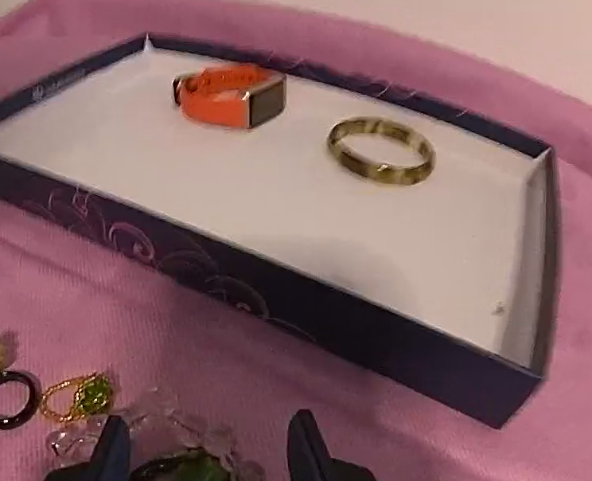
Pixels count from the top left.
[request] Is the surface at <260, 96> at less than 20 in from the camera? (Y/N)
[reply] Y
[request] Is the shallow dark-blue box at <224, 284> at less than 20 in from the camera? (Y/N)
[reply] Y
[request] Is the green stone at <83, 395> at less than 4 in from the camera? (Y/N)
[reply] N
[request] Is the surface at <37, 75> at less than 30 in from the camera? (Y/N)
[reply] Y
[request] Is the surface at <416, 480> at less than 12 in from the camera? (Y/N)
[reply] Y
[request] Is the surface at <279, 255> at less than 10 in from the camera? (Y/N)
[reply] Y
